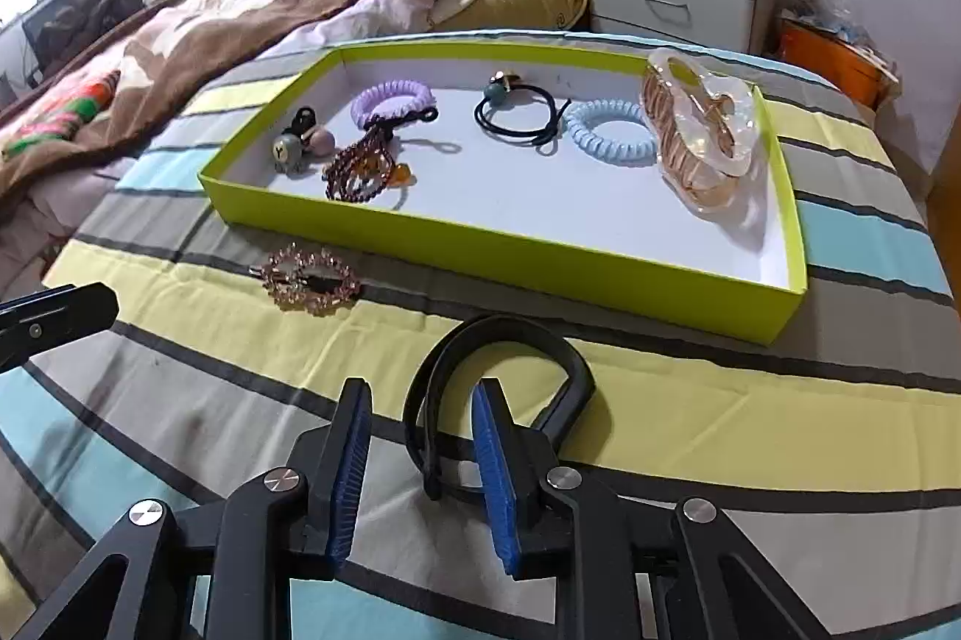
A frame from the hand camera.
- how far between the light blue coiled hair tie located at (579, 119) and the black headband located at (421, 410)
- 16.9 centimetres.
